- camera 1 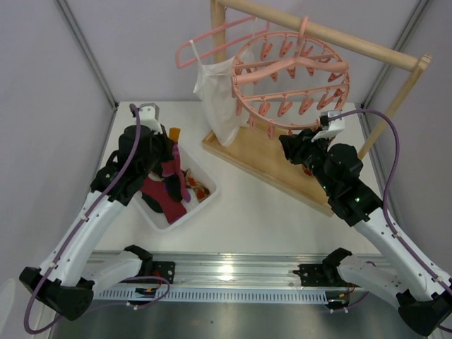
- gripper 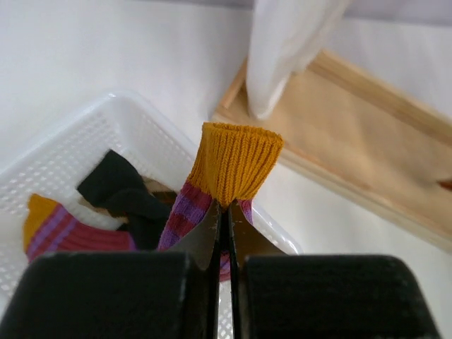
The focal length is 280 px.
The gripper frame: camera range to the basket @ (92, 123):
360 mm
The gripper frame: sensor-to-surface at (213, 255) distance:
76 mm
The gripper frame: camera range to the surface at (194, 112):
482 mm
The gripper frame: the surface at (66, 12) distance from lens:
488 mm
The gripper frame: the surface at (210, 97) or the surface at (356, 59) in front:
The surface at (210, 97)
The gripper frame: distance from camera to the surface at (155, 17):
525 mm
